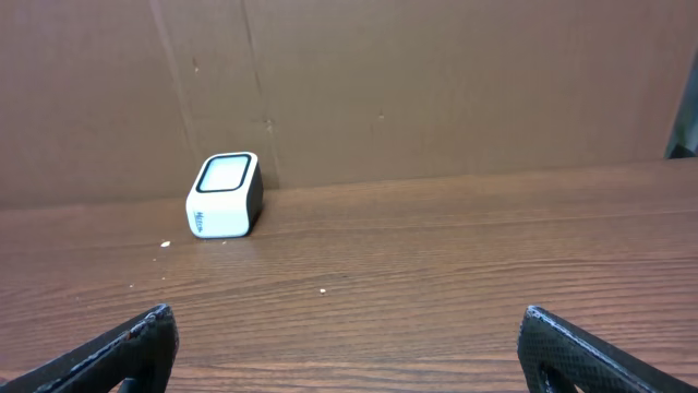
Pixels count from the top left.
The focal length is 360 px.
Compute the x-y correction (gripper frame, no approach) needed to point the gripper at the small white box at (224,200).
left: 17.2cm, down: 14.0cm
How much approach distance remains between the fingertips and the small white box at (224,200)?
37.2cm
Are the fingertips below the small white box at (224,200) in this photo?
yes
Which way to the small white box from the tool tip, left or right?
left
